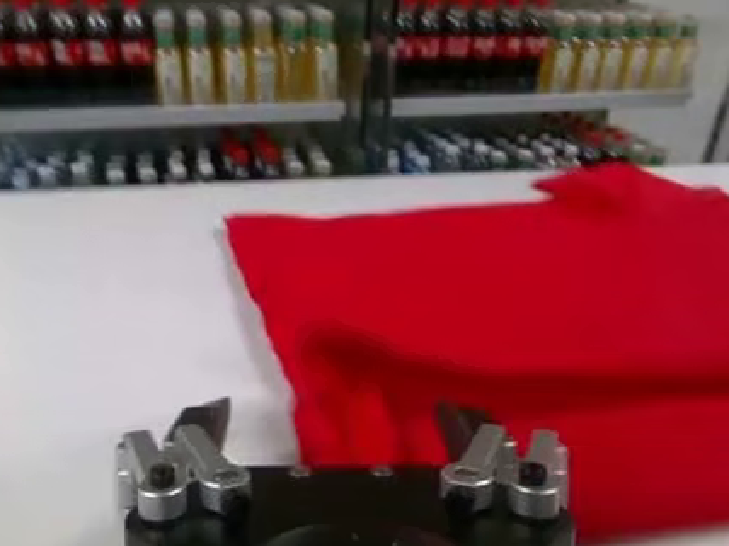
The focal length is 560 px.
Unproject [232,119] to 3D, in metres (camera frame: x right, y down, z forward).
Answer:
(-0.306, -0.353, 1.272)

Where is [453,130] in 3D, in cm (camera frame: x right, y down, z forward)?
(25.7, -42.1, 170.5)

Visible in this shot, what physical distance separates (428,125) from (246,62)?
24.28 inches

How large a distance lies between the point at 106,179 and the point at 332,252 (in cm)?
106.3

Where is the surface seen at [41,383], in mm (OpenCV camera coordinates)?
(-168, 58, 273)

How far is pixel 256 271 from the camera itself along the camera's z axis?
0.382 metres

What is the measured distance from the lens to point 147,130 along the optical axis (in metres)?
1.447

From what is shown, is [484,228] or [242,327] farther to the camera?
[484,228]

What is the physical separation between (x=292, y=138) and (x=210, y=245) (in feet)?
3.891

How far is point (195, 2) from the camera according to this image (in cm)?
142.8

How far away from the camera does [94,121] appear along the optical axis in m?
1.169

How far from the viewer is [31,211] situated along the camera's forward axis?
0.468m

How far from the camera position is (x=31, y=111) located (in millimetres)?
1116

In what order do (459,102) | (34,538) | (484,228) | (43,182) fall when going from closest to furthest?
(34,538) < (484,228) < (43,182) < (459,102)

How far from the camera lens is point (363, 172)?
1.347 meters

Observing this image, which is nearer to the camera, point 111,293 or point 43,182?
point 111,293

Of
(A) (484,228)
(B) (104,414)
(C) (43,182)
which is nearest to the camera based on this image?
(B) (104,414)

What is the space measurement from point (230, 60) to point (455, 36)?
54.4cm

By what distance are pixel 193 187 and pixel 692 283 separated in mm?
425

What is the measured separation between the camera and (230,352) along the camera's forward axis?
0.312m

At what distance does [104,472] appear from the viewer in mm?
228

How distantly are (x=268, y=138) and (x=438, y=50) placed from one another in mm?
478

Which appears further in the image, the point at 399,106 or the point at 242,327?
the point at 399,106
